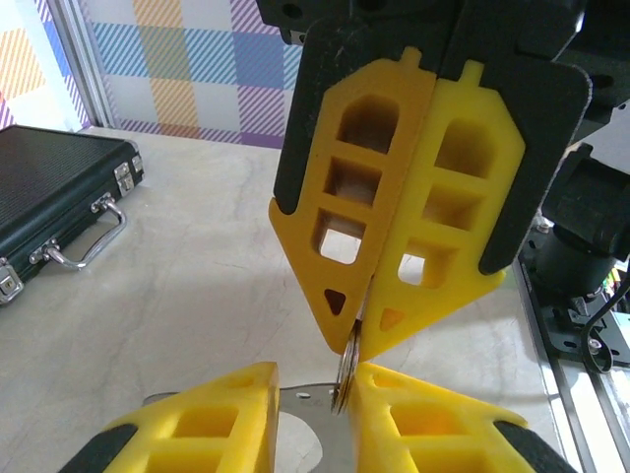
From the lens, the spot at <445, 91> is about 7.0 cm away.
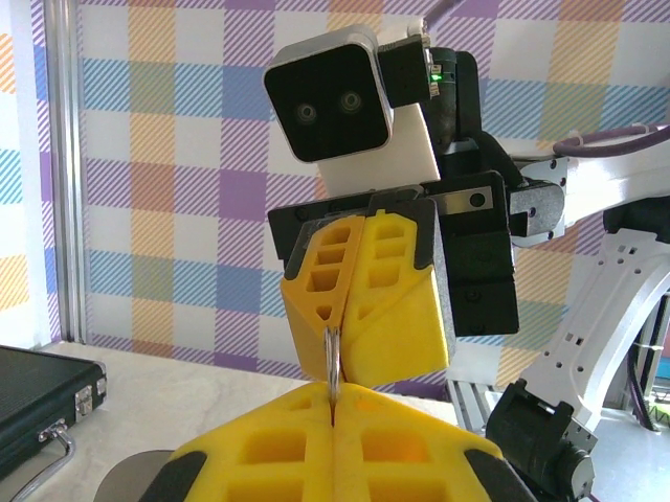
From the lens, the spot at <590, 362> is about 37.6 cm away.
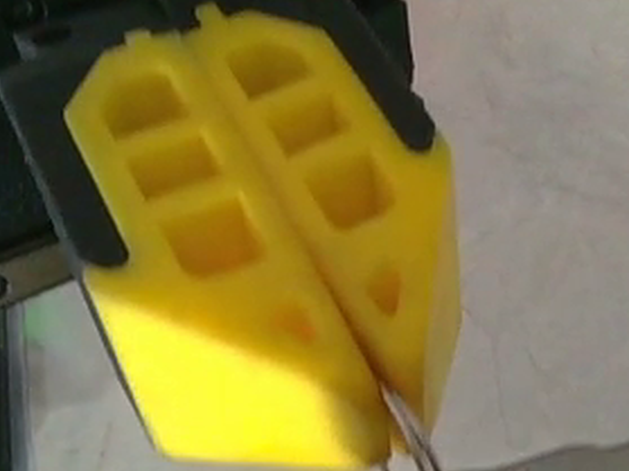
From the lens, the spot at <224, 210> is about 11.1 cm away.
